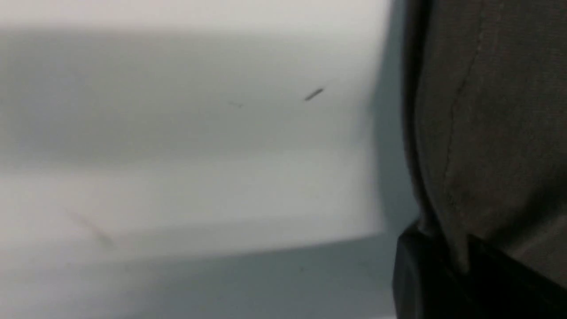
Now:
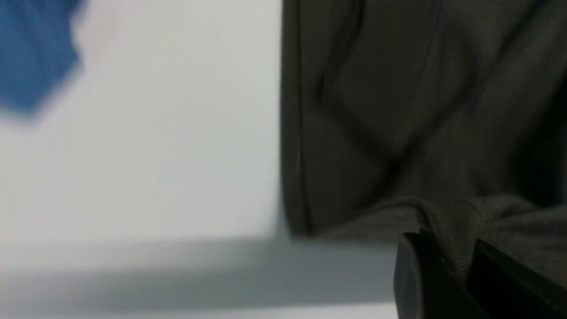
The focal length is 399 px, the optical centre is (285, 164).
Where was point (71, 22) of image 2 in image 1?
out of view
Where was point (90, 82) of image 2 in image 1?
out of view
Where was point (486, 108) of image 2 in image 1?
out of view
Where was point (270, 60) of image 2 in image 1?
out of view
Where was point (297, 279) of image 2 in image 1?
out of view
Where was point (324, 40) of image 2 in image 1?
out of view
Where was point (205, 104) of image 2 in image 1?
out of view
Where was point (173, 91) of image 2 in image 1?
out of view
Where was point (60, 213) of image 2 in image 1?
out of view
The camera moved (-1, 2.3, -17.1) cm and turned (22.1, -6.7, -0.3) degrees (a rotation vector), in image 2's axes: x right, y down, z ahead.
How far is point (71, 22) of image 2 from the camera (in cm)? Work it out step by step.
Same point in image 1: out of view, so can't triangulate
Depth ≈ 24.0 cm
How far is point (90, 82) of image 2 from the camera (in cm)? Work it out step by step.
Same point in image 1: out of view, so can't triangulate
Depth ≈ 24.7 cm
